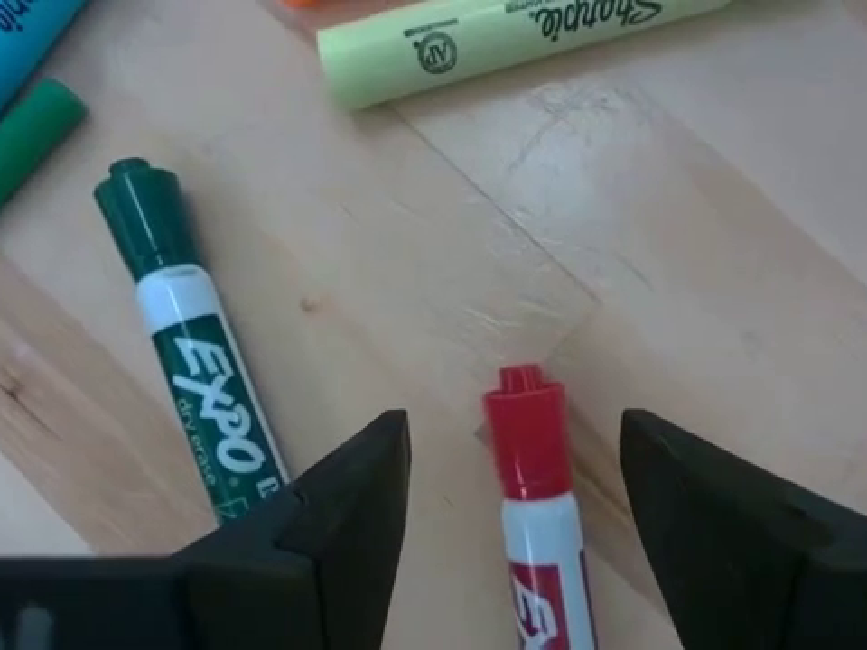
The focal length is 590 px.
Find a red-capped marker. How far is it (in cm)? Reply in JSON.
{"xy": [533, 497], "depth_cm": 12.2}
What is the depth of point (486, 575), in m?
0.138
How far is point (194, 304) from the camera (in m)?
0.131
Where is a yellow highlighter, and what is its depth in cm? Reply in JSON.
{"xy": [522, 37], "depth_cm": 12.6}
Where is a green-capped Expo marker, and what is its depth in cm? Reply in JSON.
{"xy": [190, 369], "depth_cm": 12.9}
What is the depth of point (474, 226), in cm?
14.0
